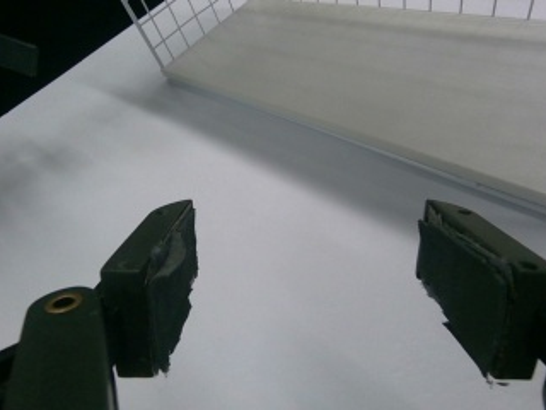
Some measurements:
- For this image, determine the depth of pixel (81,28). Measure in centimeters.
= 59.3
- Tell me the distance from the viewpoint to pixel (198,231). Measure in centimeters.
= 26.6
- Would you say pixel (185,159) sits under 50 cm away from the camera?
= Yes
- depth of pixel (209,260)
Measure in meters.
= 0.247
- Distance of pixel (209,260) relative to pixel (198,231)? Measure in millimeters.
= 28
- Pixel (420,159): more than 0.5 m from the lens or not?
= No
